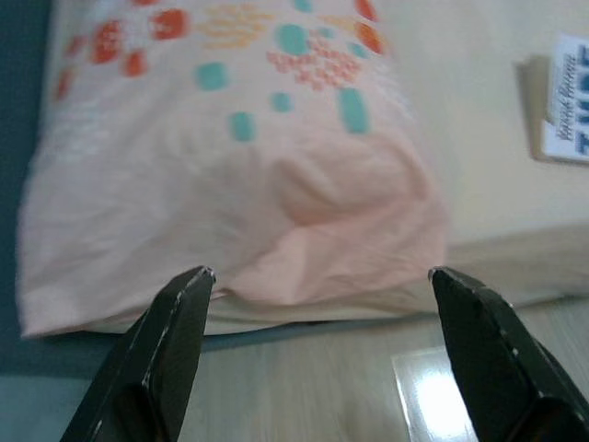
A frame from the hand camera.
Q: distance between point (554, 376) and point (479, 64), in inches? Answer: 19.4
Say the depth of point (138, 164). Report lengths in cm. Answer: 28.2
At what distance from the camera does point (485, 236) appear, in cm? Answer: 38.5
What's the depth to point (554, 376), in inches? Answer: 2.7
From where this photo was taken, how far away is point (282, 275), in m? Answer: 0.347
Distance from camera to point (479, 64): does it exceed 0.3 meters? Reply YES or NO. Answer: YES
